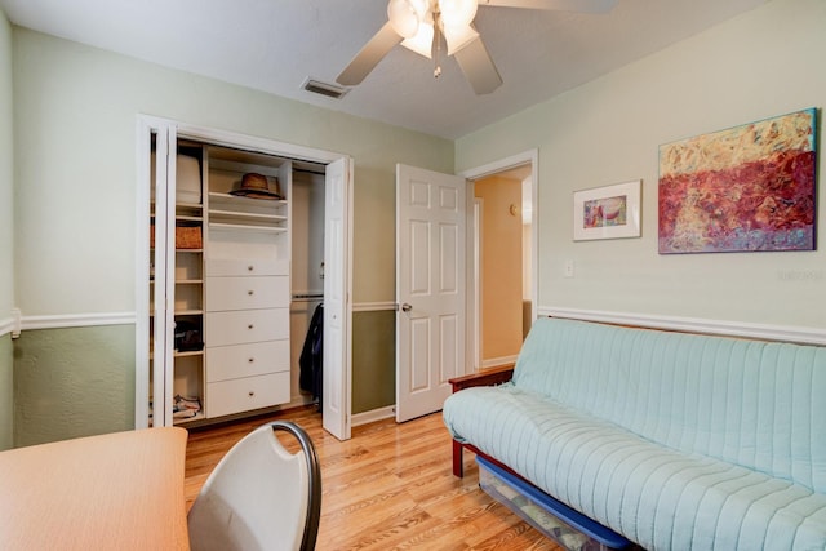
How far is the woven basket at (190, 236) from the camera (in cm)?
266.7
